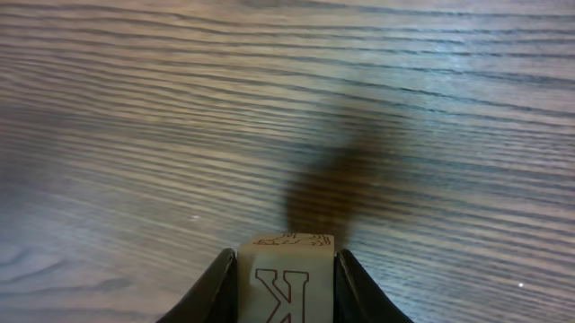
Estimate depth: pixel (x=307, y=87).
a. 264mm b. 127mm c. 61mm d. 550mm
b
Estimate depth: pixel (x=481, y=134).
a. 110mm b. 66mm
a
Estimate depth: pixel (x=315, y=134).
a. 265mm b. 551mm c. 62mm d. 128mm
d
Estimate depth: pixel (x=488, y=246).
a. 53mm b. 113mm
b
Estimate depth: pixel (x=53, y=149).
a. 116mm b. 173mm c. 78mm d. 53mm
b
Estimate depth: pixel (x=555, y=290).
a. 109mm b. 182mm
a
